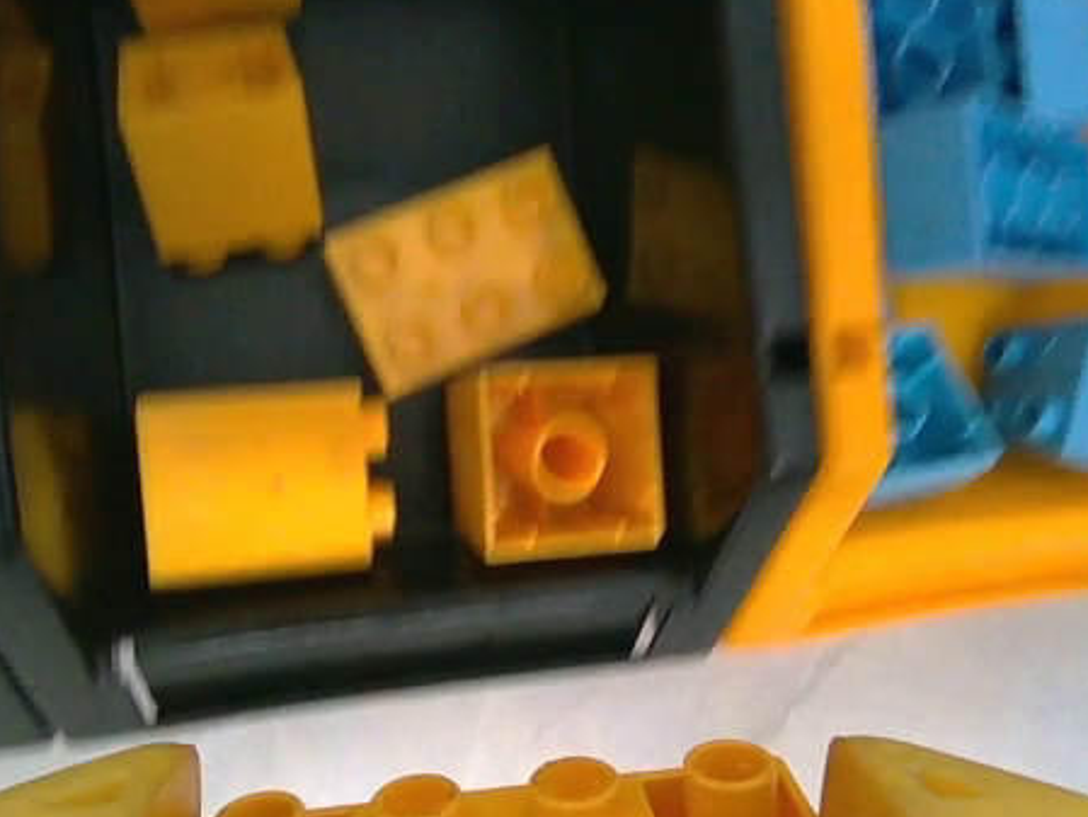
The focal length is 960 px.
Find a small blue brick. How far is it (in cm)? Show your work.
Location: (989, 185)
Edges: (987, 95), (998, 274)
Size in the image = √((998 - 987)² + (274 - 95)²) = 179 px
Actual size ≈ 3.6 cm
Depth = focal length · actual size / size in the image = 960 · 3.6 / 179 = 19.3 cm
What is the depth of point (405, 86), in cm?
20.3
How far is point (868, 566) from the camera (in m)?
0.177
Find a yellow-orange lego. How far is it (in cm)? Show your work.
Location: (478, 265)
Edges: (353, 319), (579, 226)
Size in the image = √((579 - 353)² + (319 - 226)²) = 244 px
Actual size ≈ 4.9 cm
Depth = focal length · actual size / size in the image = 960 · 4.9 / 244 = 19.3 cm
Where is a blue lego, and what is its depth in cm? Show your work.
Location: (1077, 384)
Edges: (1051, 456), (1086, 315)
Size in the image = √((1086 - 1051)² + (456 - 315)²) = 145 px
Actual size ≈ 3.2 cm
Depth = focal length · actual size / size in the image = 960 · 3.2 / 145 = 21.2 cm
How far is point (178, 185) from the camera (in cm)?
17.2
